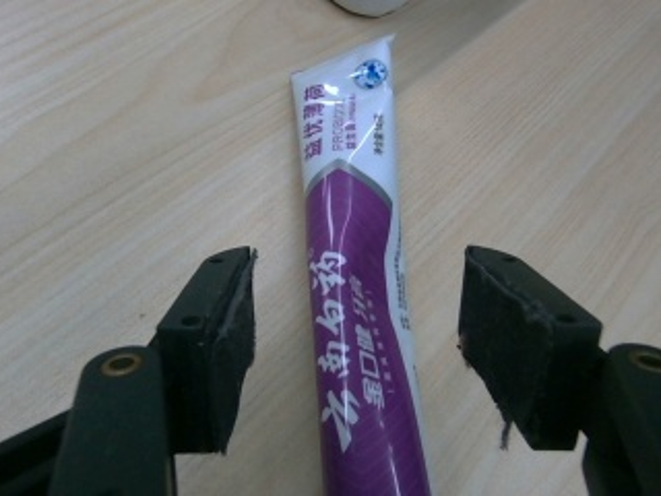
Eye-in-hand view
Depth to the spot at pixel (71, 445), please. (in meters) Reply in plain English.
Measured from the camera, the spot at pixel (71, 445) is 0.052 meters away.

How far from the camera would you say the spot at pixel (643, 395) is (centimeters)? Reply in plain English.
The camera sees the spot at pixel (643, 395) at a depth of 6.1 centimeters.

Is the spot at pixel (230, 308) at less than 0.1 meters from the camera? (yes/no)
Yes.

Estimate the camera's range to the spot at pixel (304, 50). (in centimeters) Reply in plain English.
Looking through the camera, the spot at pixel (304, 50) is about 20.2 centimeters away.

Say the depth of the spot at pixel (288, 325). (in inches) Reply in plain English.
Relative to the camera, the spot at pixel (288, 325) sits at a depth of 5.9 inches.

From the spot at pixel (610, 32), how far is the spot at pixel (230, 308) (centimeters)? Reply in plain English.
In the real scene, the spot at pixel (610, 32) and the spot at pixel (230, 308) are separated by 27.0 centimeters, point to point.

